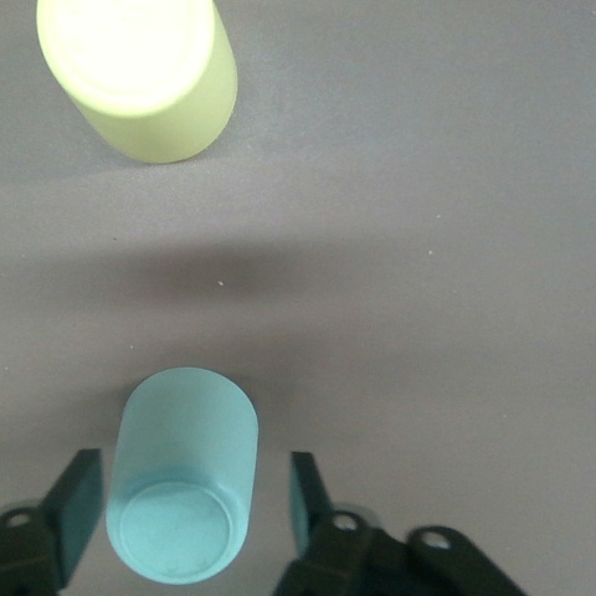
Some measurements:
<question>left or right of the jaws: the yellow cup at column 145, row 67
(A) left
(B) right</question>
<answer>A</answer>
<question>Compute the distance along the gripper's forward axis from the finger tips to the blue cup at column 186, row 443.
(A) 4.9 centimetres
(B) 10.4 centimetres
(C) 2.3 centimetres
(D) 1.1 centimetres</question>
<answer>C</answer>
